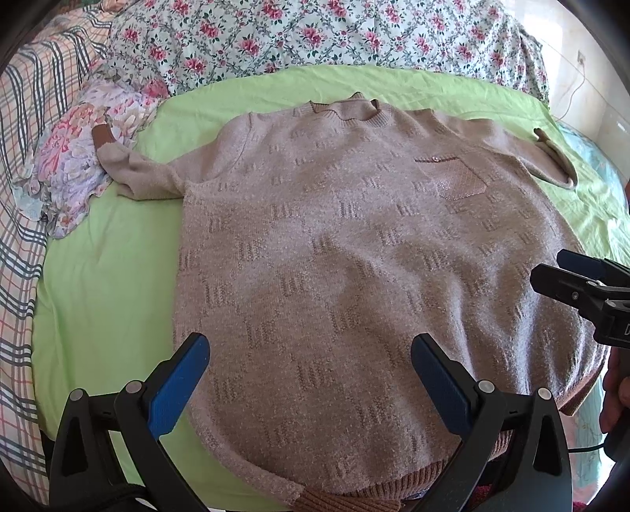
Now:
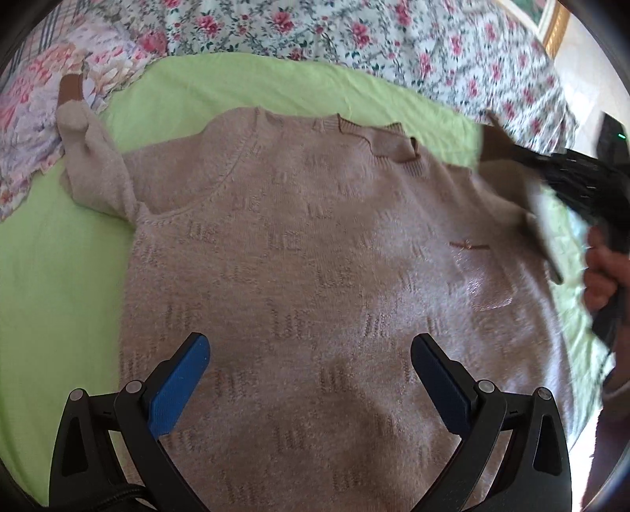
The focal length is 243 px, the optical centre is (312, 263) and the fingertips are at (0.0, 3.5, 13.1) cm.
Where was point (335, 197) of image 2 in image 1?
[315, 150]
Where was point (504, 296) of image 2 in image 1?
[478, 186]
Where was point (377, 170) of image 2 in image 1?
[346, 128]
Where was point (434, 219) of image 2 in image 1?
[400, 148]
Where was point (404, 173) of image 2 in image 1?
[370, 125]
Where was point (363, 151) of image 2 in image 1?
[332, 119]
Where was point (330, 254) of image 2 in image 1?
[311, 177]
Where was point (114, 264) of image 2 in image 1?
[173, 221]
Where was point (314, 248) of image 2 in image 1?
[300, 178]
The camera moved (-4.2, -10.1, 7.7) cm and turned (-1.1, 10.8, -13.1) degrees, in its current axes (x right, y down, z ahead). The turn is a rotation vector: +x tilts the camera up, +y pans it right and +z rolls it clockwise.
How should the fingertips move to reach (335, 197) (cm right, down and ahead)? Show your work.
Same point in image 1: (315, 150)
Lens distortion: too large to triangulate
Estimated depth ≈ 23.1 cm
Right of the camera ≈ 2.3 cm
Down from the camera ≈ -6.5 cm
Offset = (right, down, depth) - fingertips = (2.3, -6.5, 23.1) - (0.0, 3.5, 13.1) = (2.3, -10.0, 10.0) cm
Is that point where the fingertips would close? no
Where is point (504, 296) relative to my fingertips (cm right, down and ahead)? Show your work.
Same point in image 1: (478, 186)
Lens distortion: too large to triangulate
Estimated depth ≈ 22.4 cm
Right of the camera ≈ 23.3 cm
Down from the camera ≈ 3.9 cm
Offset = (right, down, depth) - fingertips = (23.3, 3.9, 22.4) - (0.0, 3.5, 13.1) = (23.3, 0.4, 9.3) cm
Is that point where the fingertips would close? no
